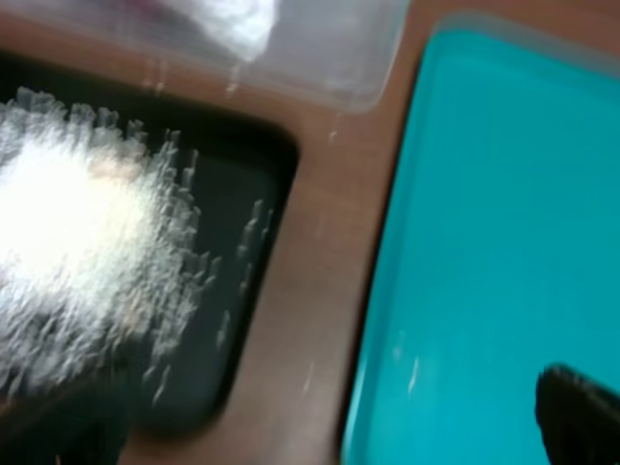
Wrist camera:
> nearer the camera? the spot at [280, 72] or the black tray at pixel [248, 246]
black tray at pixel [248, 246]
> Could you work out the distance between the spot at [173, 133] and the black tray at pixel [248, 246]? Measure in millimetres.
98
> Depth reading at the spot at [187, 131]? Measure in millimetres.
290
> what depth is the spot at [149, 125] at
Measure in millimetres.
295
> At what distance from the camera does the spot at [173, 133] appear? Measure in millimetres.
293
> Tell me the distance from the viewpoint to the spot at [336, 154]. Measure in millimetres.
311
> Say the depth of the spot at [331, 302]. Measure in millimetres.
255
